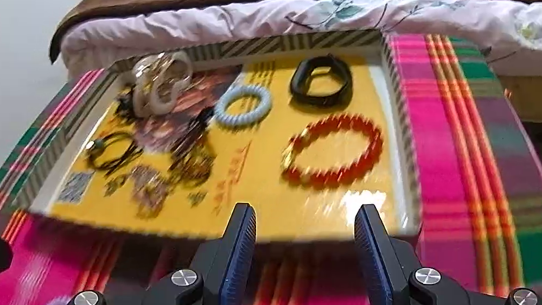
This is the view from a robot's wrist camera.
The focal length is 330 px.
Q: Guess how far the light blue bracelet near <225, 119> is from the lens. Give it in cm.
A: 28.3 cm
